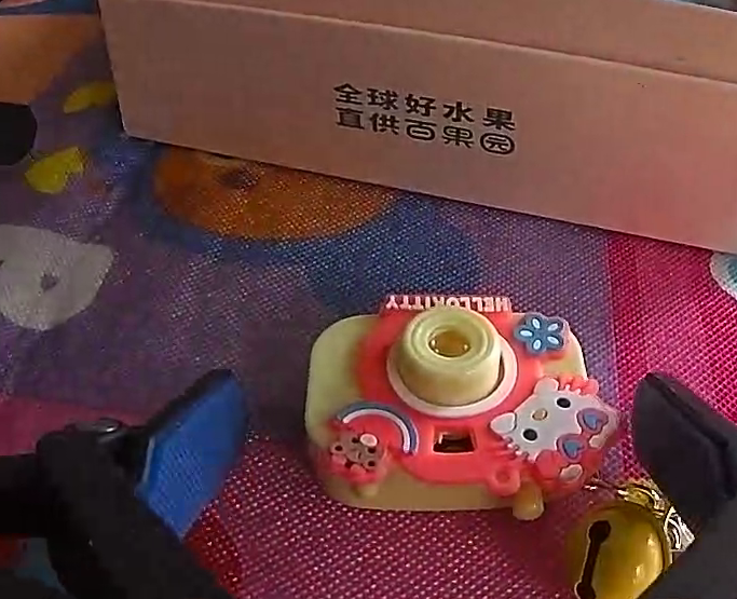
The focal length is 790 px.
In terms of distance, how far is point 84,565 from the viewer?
72 millimetres

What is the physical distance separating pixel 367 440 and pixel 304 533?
31 millimetres

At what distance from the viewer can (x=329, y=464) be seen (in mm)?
140

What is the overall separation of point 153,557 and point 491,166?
0.158 metres

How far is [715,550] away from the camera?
6.7 centimetres

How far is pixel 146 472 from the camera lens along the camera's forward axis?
9.9 cm

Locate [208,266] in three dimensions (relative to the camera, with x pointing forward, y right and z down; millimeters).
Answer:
(207, -42, -8)

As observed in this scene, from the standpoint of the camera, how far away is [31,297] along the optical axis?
0.199 metres

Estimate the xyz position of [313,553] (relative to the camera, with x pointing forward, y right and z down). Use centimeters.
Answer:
(14.8, -1.1, 4.9)

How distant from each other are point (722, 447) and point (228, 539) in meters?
0.096

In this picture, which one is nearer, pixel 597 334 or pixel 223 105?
pixel 597 334

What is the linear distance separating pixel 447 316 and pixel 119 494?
0.071m

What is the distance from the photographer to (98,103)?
26.6cm

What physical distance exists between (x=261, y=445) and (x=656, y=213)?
116 mm

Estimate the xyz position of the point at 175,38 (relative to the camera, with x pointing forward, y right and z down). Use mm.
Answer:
(214, -55, -72)

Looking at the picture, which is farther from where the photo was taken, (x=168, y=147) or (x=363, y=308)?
(x=168, y=147)

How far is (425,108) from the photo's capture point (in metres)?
0.201

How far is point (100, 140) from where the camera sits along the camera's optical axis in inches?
9.80

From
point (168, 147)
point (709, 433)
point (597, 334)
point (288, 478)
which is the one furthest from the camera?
point (168, 147)

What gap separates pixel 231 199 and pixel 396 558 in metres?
0.120

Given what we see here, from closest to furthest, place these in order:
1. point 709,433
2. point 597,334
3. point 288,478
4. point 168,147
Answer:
1. point 709,433
2. point 288,478
3. point 597,334
4. point 168,147

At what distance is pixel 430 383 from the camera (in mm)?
132

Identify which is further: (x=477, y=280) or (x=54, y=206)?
(x=54, y=206)
